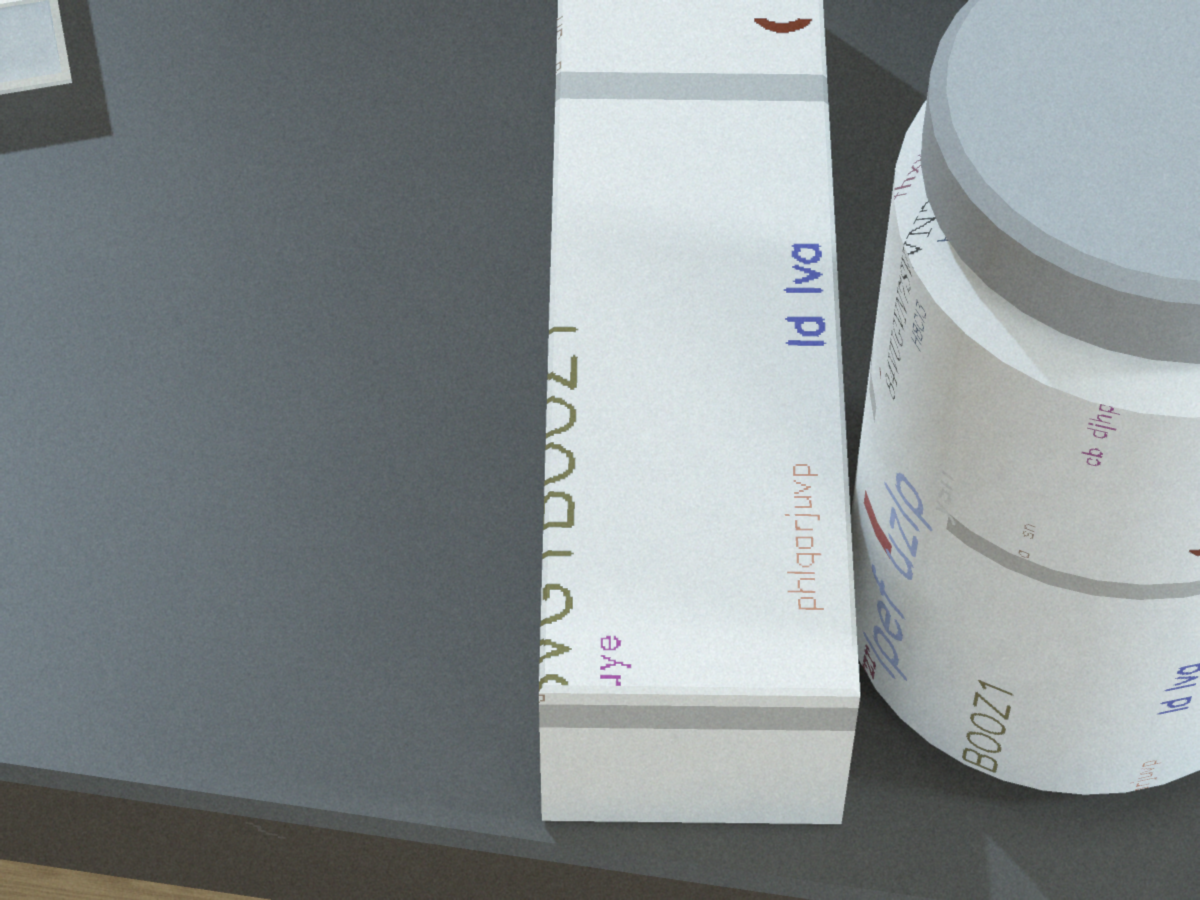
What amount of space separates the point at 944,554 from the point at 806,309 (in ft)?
0.198

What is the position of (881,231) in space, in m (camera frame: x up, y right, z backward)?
(0.038, 0.050, -0.493)

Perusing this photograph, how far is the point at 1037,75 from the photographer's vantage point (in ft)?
1.156

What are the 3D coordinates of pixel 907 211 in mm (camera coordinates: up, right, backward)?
(31, 40, -363)

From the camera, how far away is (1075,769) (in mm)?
412

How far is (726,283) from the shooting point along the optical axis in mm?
437

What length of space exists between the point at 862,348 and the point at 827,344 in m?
0.049

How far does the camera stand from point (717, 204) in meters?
0.447

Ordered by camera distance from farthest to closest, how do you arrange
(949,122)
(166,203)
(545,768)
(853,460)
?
(166,203) > (853,460) > (545,768) > (949,122)

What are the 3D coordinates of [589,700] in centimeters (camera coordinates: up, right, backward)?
(-3.5, -0.1, -39.3)

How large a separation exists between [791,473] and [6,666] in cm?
12.7

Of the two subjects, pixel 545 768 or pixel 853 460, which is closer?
pixel 545 768

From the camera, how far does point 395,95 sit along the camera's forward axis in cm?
51.3

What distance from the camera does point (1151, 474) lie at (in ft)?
1.163

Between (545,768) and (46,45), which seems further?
(46,45)

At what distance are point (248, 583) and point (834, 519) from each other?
0.324 ft

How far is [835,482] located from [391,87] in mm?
143

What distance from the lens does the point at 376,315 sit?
481 millimetres

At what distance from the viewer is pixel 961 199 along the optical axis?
345 mm

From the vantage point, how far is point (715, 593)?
40.1 centimetres

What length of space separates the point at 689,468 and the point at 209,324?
4.17 inches

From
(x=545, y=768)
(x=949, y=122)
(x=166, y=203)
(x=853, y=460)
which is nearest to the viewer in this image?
(x=949, y=122)
